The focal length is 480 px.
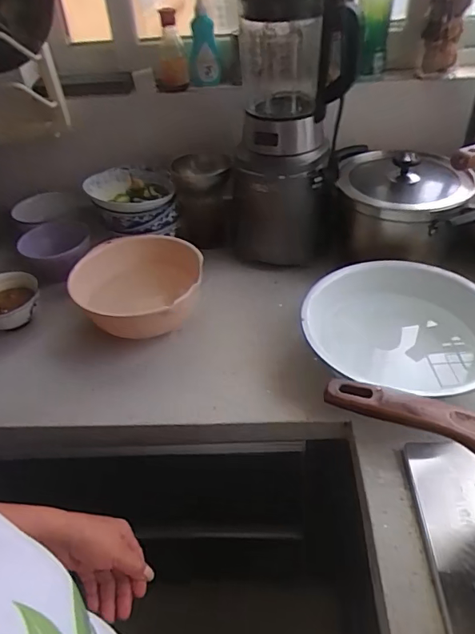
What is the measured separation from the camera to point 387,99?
0.97 meters

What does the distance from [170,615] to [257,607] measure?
0.21 m

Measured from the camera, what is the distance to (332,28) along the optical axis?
76.1 centimetres

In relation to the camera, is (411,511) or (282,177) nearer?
(411,511)

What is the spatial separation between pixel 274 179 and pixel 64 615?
0.71 meters

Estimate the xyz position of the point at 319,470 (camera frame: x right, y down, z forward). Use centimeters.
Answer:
(14.5, 27.1, 84.4)

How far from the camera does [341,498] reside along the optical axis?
86.2cm

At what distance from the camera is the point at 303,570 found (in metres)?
1.06

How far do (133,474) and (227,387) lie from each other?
297 millimetres

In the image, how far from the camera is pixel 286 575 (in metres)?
1.07

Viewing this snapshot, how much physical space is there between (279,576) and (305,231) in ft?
2.53

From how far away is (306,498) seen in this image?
0.87 metres

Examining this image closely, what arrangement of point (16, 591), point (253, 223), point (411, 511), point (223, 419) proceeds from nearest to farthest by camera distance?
point (16, 591) < point (411, 511) < point (223, 419) < point (253, 223)

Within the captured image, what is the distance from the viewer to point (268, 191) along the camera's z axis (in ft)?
2.73

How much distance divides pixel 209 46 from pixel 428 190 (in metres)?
0.49

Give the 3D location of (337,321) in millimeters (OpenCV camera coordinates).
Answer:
(183, 8, 876)

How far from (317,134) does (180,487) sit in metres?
0.69

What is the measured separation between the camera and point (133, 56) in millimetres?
945

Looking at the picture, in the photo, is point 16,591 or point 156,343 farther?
point 156,343

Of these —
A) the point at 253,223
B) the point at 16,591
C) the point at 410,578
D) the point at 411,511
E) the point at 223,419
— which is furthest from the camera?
the point at 253,223

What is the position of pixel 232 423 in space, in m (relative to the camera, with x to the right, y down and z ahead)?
(-0.007, 0.153, 0.682)

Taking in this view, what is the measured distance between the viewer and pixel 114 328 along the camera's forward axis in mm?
750

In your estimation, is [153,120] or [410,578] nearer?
[410,578]
